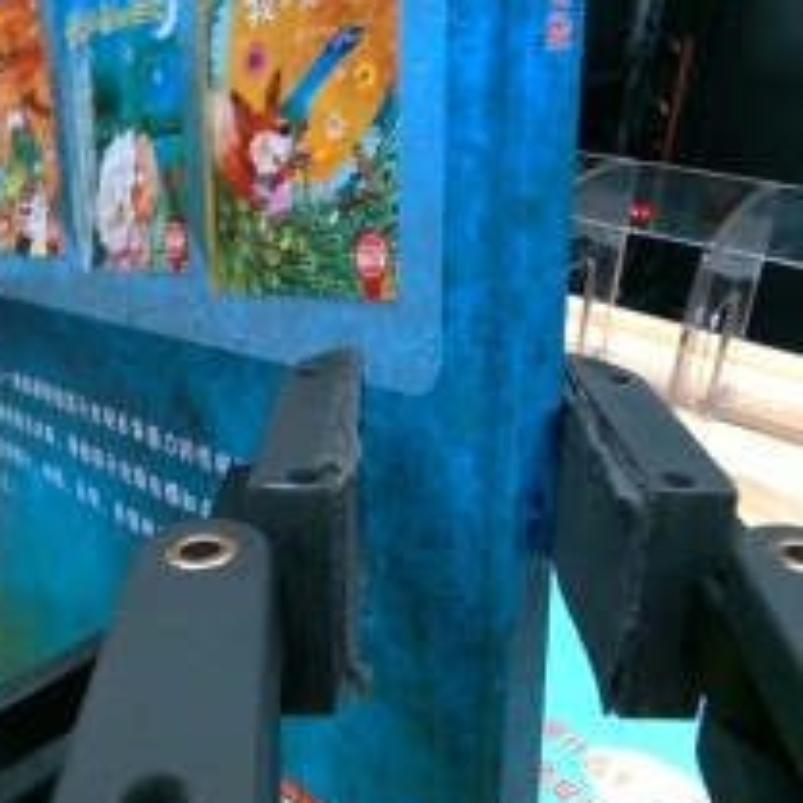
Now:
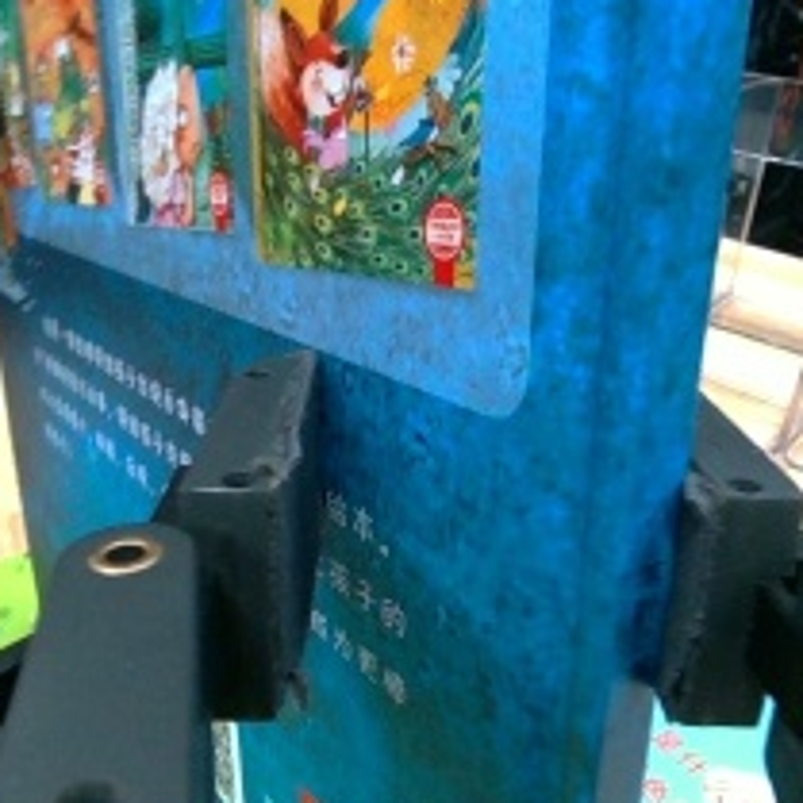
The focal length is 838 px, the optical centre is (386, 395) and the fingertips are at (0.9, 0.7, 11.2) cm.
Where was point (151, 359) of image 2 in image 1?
[104, 388]
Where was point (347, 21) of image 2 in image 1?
[289, 100]
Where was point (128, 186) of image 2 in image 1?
[83, 236]
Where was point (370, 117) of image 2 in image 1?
[310, 173]
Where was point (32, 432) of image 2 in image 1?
out of view
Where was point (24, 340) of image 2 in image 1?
out of view
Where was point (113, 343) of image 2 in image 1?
[63, 378]
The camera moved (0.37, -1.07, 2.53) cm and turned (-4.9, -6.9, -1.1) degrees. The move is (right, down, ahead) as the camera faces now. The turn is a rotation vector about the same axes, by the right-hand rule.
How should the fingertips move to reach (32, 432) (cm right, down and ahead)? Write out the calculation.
Same point in image 1: out of view, so can't triangulate
Depth ~ 24.1 cm
Right of the camera = (x - centre x) * depth / focal length = (32 - 386) * 24.1 / 838 = -10.2 cm
Down from the camera = (y - centre y) * depth / focal length = (432 - 395) * 24.1 / 838 = 1.1 cm
Offset = (right, down, depth) - fingertips = (-10.2, 1.1, 24.1) - (0.9, 0.7, 11.2) = (-11.1, 0.4, 12.9) cm
Between the fingers? no
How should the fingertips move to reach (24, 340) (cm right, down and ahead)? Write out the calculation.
Same point in image 1: out of view, so can't triangulate
Depth ~ 22.9 cm
Right of the camera = (x - centre x) * depth / focal length = (24 - 386) * 22.9 / 838 = -9.9 cm
Down from the camera = (y - centre y) * depth / focal length = (340 - 395) * 22.9 / 838 = -1.5 cm
Offset = (right, down, depth) - fingertips = (-9.9, -1.5, 22.9) - (0.9, 0.7, 11.2) = (-10.8, -2.2, 11.7) cm
Between the fingers? no
